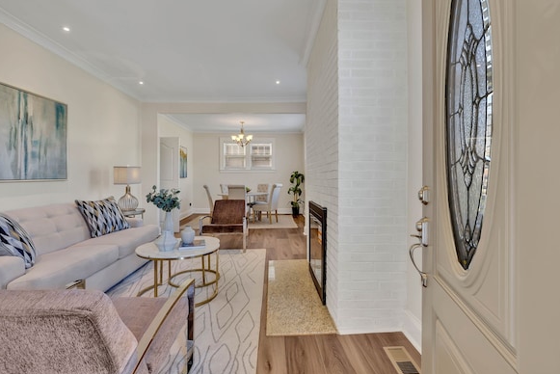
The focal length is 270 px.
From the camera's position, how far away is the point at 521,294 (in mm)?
457

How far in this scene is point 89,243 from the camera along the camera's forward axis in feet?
9.81

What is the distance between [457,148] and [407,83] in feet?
4.98

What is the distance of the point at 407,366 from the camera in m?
1.75

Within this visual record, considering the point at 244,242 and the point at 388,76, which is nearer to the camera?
the point at 388,76

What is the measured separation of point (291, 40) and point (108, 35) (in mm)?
2108

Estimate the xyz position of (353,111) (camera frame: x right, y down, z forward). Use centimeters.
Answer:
(55, -57, 205)

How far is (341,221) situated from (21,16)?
3.68 metres

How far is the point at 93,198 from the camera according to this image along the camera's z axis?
13.3 ft

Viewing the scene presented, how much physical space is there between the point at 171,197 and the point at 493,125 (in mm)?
2685

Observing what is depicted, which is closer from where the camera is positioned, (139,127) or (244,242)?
(244,242)

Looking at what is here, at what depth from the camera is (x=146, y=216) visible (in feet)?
17.9

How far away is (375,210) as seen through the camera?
2.09m

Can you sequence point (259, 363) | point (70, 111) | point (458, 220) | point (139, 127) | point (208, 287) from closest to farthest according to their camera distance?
point (458, 220)
point (259, 363)
point (208, 287)
point (70, 111)
point (139, 127)

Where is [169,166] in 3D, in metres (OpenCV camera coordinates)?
(-2.66, -0.50, 6.60)

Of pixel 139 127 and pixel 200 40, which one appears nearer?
pixel 200 40

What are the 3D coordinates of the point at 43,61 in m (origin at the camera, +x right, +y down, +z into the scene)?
(-2.74, -1.46, 3.18)

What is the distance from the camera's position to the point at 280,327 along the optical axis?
220 cm

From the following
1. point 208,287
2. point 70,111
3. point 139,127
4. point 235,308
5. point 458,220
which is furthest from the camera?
point 139,127

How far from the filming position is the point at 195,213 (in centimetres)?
847

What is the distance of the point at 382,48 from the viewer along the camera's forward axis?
2.04m

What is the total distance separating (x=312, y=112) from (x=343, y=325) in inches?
91.9

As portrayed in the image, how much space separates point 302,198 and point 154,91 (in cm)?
490
